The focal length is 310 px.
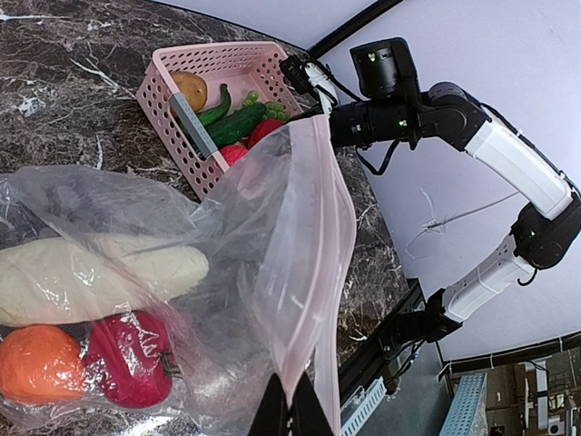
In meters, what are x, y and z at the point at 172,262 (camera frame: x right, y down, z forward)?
(-0.080, 0.031, 0.218)

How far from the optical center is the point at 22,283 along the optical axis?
15.7cm

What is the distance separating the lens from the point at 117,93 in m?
0.341

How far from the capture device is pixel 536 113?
52.5cm

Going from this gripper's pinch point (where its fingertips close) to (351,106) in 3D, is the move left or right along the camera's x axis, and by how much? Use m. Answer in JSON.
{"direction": "right", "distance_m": 0.085}

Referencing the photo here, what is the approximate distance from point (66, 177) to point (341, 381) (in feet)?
1.567

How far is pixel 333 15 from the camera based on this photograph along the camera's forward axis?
71.8 cm

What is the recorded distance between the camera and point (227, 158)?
14.16 inches

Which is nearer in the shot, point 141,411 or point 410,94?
point 141,411

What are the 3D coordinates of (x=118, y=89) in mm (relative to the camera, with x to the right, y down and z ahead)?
(-214, -168, 343)

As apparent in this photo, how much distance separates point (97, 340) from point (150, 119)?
0.276 meters

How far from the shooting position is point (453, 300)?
494mm

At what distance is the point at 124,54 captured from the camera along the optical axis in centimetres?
36.4

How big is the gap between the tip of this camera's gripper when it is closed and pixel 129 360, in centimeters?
16.8

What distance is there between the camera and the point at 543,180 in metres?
0.303

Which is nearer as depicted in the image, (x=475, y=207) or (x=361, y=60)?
(x=361, y=60)

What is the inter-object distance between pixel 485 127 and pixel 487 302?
0.580 meters

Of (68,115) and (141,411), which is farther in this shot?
(68,115)

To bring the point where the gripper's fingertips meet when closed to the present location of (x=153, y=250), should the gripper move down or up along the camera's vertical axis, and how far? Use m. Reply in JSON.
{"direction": "up", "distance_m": 0.031}

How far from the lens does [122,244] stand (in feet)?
0.674

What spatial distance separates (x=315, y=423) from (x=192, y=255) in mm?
180

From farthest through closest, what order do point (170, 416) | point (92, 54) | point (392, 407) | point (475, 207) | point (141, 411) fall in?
point (475, 207), point (392, 407), point (92, 54), point (170, 416), point (141, 411)

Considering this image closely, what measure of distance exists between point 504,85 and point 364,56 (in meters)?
0.525

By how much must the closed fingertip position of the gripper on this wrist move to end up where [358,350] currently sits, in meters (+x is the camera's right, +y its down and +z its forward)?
(0.132, 0.178, 0.417)

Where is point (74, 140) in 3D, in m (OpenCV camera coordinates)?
(-0.230, -0.087, 0.285)

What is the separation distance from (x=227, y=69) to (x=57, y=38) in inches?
11.24

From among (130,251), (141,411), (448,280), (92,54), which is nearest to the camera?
(130,251)
